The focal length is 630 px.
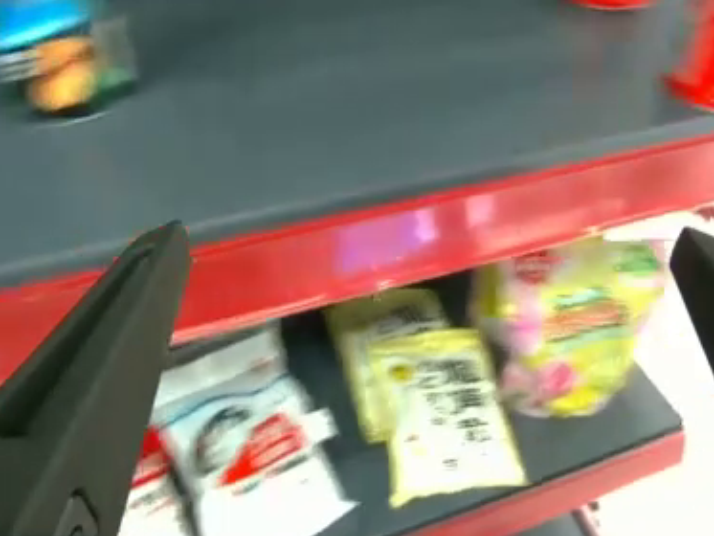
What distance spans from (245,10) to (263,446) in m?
0.393

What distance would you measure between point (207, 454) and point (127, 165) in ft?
1.225

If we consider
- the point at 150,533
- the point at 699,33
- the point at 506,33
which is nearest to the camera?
the point at 699,33

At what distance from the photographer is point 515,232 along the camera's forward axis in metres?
0.313

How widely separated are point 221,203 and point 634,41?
295 mm

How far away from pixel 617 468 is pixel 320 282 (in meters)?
0.511

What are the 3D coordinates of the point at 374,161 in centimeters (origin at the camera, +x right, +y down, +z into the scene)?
(0.8, -5.1, 30.7)

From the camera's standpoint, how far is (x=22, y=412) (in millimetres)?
86

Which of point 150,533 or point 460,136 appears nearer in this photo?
point 460,136

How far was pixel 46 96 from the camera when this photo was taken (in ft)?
1.122

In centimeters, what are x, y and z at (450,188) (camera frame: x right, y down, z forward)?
(4.4, -3.7, 29.6)

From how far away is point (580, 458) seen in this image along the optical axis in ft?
2.121

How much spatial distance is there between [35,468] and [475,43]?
386 millimetres

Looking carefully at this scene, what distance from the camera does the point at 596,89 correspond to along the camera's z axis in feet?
1.167

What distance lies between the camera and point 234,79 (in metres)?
0.377

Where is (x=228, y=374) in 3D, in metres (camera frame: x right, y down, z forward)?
(-0.133, 0.111, 0.660)

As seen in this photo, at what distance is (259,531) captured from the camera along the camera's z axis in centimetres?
58.1

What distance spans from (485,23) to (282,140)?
7.53 inches

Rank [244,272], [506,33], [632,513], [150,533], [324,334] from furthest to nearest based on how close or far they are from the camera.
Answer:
[632,513] > [324,334] > [150,533] > [506,33] > [244,272]

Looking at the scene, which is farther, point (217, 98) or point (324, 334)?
point (324, 334)

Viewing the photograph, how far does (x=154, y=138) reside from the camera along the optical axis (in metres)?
0.331

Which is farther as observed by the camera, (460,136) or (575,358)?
(575,358)

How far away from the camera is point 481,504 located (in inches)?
23.99
